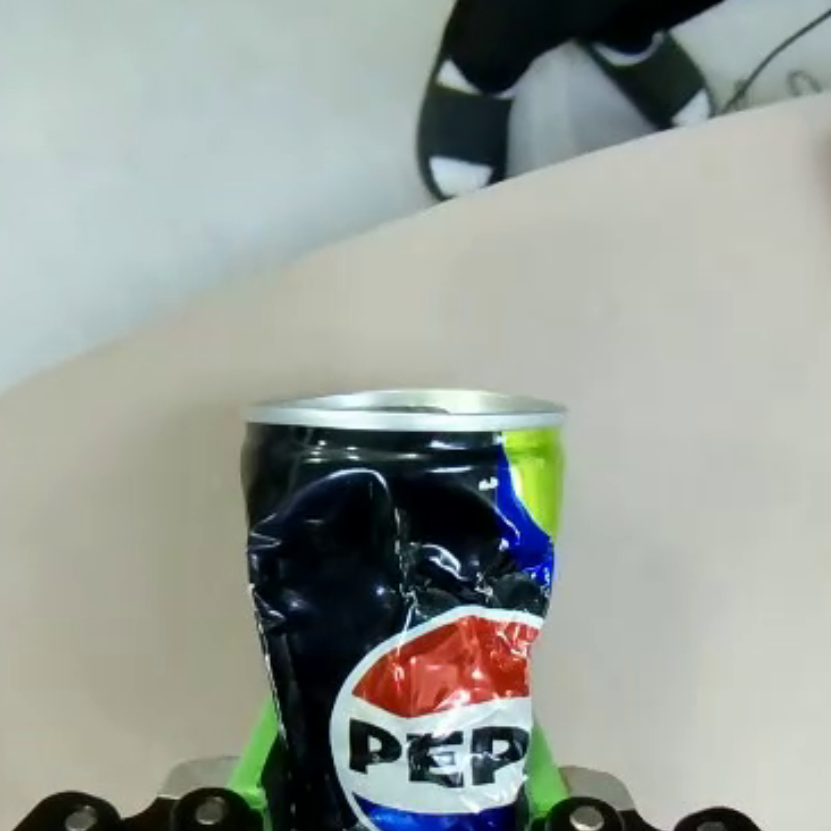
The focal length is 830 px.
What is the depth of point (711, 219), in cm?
17.9
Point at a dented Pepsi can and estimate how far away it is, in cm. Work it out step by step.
Pixel: (403, 507)
Edge pixels: (275, 694), (530, 694)
Span in pixels = 530 - 275 = 255 px
True span: about 3.8 cm
Distance from the camera = focal length * true span / span in pixels = 830 * 3.8 / 255 = 12.4 cm
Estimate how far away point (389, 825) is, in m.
0.118
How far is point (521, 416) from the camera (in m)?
0.115
